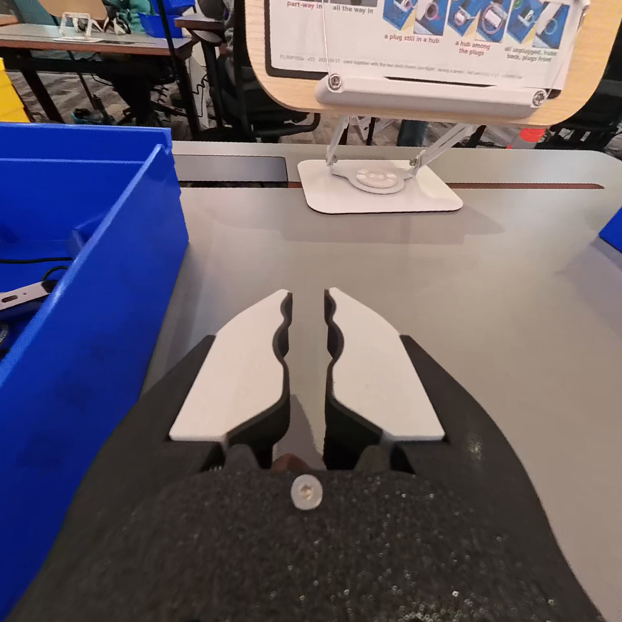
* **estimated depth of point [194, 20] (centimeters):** 141
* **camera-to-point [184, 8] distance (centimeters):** 173
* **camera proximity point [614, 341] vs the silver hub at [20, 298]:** silver hub at [20, 298]
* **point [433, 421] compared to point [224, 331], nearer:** point [433, 421]
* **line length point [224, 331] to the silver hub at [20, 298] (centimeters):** 20
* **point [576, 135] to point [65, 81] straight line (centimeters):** 581
